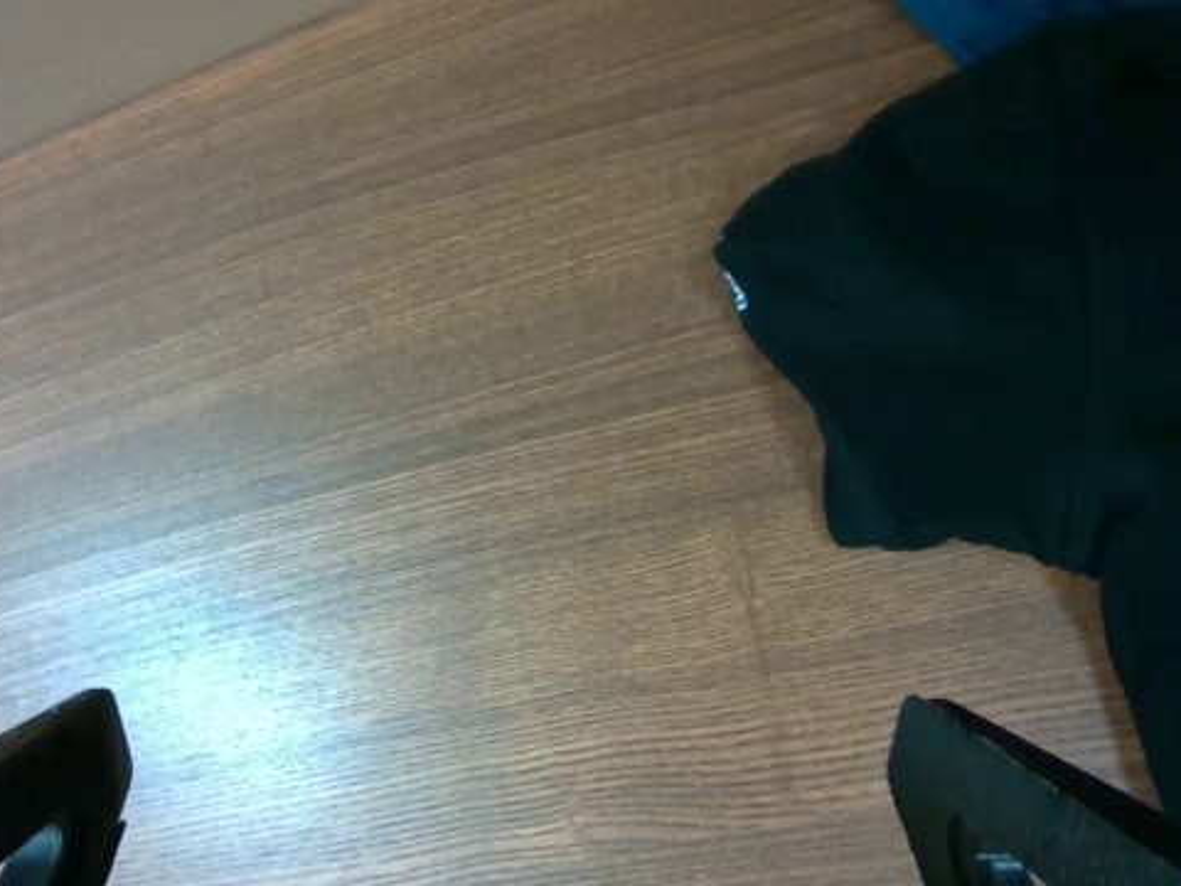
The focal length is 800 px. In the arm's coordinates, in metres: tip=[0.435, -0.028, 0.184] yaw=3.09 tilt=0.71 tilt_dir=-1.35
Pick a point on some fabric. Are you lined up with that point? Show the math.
Fabric: at (1029, 274)
Going straight down, the gripper lands at: (654, 678)
Offset right in the picture ≈ 0.128 m
Offset up in the picture ≈ 0.129 m
Picture right, in the arm's axes = (cos(yaw), sin(yaw)) = (cos(3.09), sin(3.09)) = (-0.999, 0.052)
Picture up, in the arm's axes = (-sin(yaw), cos(yaw)) = (-0.052, -0.999)
Move = offset right × picture right + offset up × picture up = 0.128 × (-0.999, 0.052) + 0.129 × (-0.052, -0.999) = (-0.135, -0.122) m
New position = tip + move = (0.435, -0.028) + (-0.135, -0.122) = (0.300, -0.150) m
Distance to move = √((-0.135)² + (-0.122)²) = 0.182 m
Lined up (within 0.02 m)? 0.182 ≥ 0.02, so no
